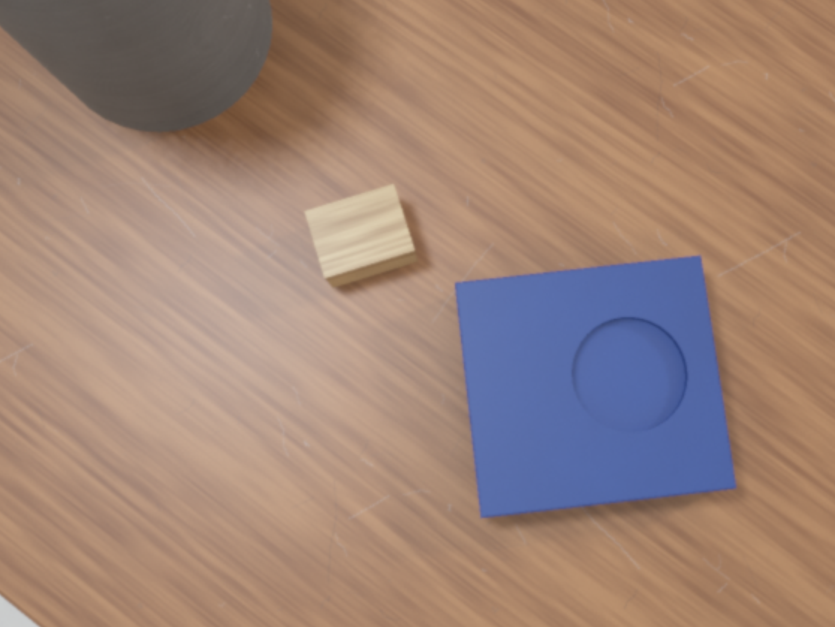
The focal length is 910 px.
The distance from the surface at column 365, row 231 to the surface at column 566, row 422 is 0.082 m.
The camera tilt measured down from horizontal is 79 deg.
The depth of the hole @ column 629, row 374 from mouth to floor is 0.003 m.
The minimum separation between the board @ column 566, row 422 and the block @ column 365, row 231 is 0.016 m.
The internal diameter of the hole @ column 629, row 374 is 0.034 m.
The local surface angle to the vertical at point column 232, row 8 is 0 deg.
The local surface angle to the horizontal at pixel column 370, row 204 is 0 deg.
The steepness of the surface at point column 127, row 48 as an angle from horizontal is 90 deg.
